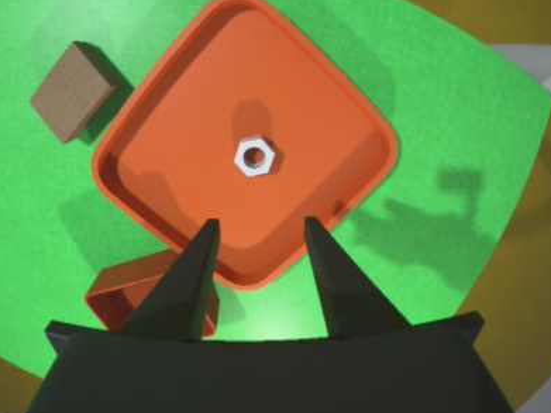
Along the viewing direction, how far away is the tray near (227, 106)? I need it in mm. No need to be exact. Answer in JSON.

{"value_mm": 278}

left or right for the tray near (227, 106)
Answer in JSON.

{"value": "left"}

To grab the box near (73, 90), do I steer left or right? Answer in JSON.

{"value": "left"}

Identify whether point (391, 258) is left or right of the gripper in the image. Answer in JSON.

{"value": "right"}

